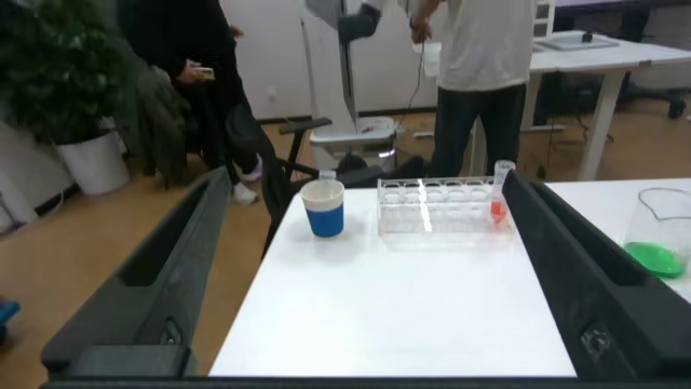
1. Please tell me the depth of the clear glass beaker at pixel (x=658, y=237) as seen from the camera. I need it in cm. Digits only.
45.6
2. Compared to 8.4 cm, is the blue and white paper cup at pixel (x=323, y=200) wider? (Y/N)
N.
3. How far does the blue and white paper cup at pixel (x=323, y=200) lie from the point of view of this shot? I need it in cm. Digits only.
58.3
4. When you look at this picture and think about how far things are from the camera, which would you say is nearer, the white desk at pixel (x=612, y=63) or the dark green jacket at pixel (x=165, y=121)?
white desk
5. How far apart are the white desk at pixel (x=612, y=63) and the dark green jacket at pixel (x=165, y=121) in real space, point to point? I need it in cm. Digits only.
252.3
